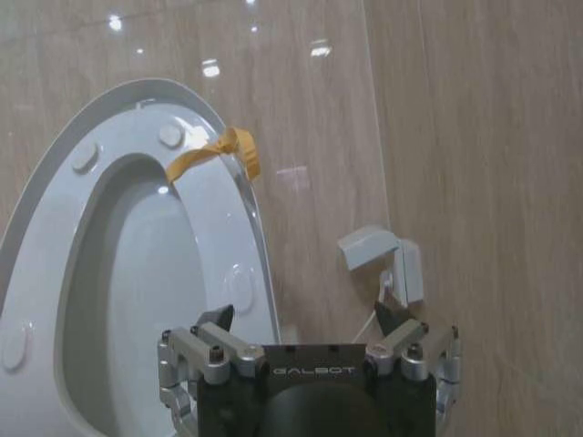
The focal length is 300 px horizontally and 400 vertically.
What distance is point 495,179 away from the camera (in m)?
0.368

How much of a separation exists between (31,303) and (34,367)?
6.4 centimetres

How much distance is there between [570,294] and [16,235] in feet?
2.272

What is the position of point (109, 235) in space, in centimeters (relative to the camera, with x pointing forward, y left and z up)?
(45.3, 28.4, -1.5)

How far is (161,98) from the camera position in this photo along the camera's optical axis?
49.3 centimetres

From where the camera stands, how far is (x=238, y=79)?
71.5 cm

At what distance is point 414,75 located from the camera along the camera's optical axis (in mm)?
540

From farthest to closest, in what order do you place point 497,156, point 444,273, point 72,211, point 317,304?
1. point 317,304
2. point 444,273
3. point 72,211
4. point 497,156

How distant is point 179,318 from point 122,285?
0.099 meters

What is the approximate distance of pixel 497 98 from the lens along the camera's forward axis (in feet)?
1.148

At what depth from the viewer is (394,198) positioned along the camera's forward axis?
2.248 ft

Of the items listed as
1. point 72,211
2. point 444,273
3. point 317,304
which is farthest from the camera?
point 317,304

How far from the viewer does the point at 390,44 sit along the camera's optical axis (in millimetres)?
622

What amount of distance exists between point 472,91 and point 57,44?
0.873 metres

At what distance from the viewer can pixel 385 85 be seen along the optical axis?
66.0 centimetres

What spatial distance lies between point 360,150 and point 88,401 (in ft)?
2.051

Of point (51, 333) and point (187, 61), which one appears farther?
point (187, 61)

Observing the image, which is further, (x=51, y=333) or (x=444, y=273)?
(x=444, y=273)

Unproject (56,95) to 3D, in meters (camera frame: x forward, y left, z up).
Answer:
(0.698, 0.563, 0.227)

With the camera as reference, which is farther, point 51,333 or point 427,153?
point 427,153

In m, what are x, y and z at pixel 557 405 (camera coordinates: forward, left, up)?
(0.310, -0.279, -0.145)

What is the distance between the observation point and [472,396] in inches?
18.13
